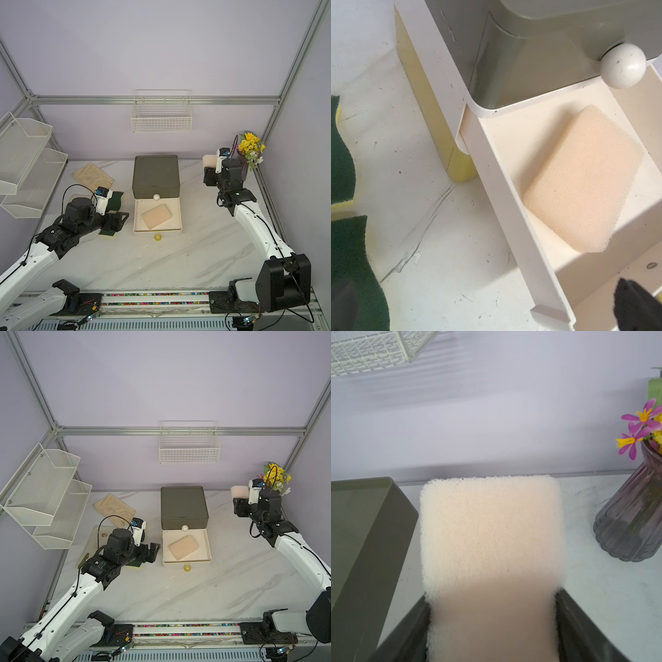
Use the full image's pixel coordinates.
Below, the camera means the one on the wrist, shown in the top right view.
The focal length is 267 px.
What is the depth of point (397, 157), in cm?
30.3
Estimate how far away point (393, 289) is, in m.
0.250
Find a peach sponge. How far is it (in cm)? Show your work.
Position in the image: (584, 182)
Opposite edges: (555, 233), (624, 130)
Apparent size = sqrt((624 - 555)^2 + (233 - 130)^2) = 124 px
Actual size ≈ 11.5 cm
Depth = focal length * actual size / apparent size = 267 * 11.5 / 124 = 24.8 cm
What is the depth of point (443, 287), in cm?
26.0
